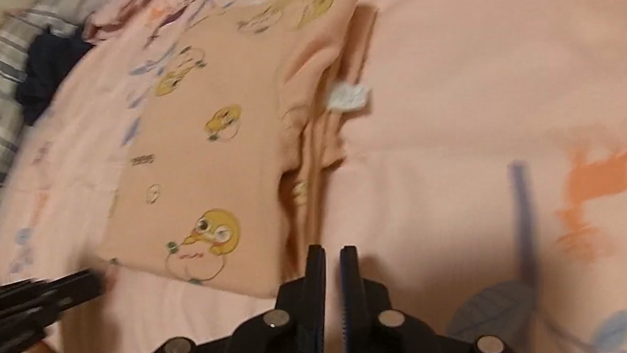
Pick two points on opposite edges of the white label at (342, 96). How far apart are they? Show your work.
True span: about 2.5 cm
Edge pixels: (326, 96), (369, 96)
Span in pixels = 369 - 326 = 43 px
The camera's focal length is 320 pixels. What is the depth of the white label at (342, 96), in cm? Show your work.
Depth = focal length * true span / span in pixels = 320 * 2.5 / 43 = 18.6 cm
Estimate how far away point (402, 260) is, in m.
0.14
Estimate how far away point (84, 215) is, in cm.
24.8
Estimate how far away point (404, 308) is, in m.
0.12
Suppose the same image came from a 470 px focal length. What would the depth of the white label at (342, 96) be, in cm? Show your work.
Depth = focal length * true span / span in pixels = 470 * 2.5 / 43 = 27.3 cm
